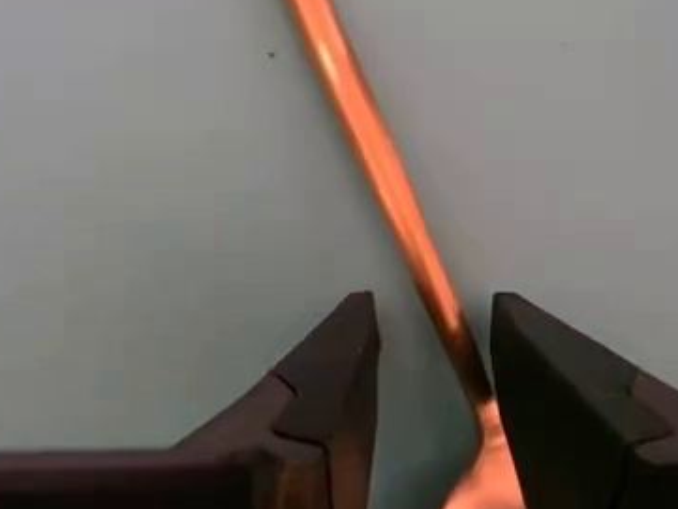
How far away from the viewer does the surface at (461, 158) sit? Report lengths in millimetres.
roughly 109 mm
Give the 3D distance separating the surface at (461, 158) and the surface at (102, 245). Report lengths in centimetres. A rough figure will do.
roughly 6 cm
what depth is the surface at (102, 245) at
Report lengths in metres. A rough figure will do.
roughly 0.11 m
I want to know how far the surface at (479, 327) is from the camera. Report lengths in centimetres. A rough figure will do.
roughly 11 cm
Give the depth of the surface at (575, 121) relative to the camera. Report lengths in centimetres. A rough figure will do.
roughly 11 cm
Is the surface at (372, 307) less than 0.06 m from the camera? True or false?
false
